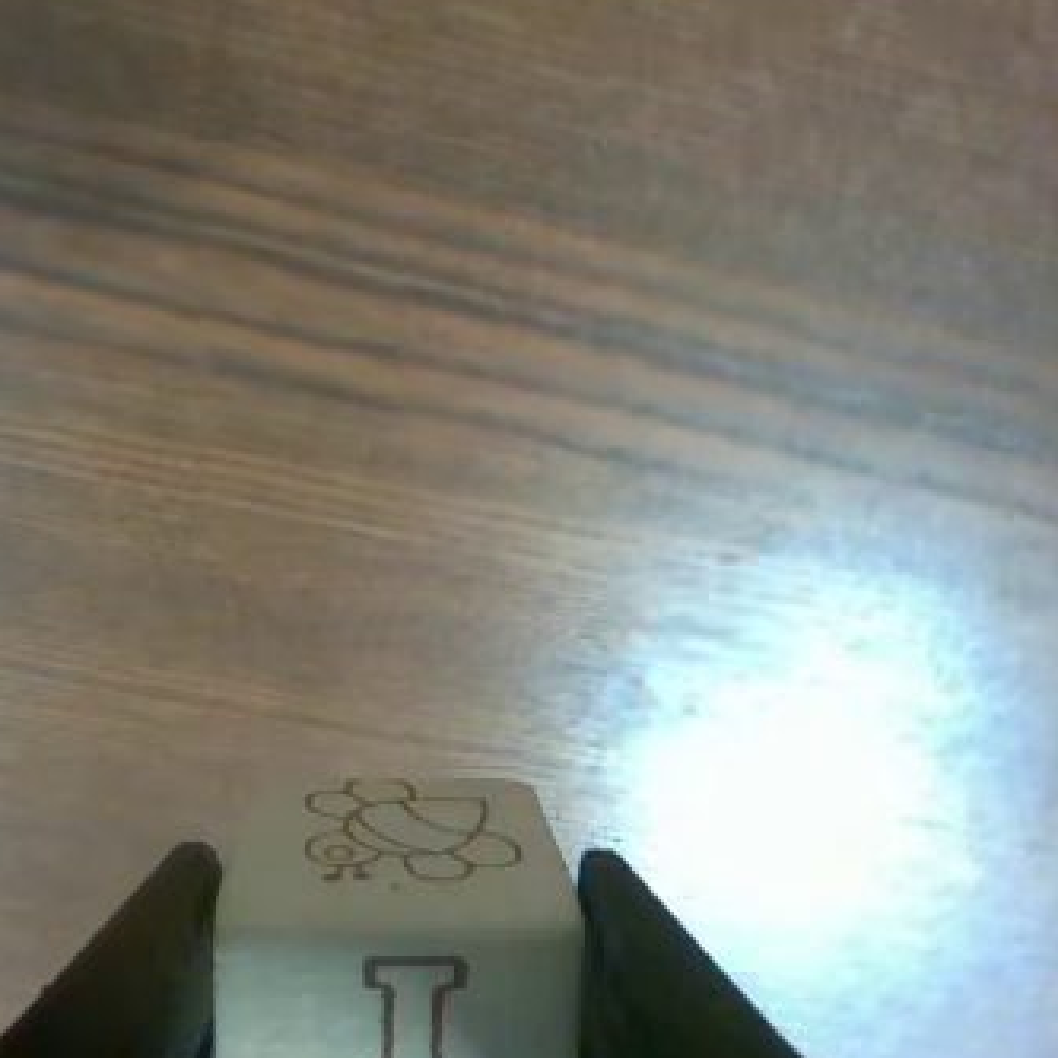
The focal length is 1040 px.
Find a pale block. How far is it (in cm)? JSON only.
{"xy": [398, 929], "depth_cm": 7.9}
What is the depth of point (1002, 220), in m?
0.167
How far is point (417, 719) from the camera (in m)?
0.208
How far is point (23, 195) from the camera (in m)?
0.166
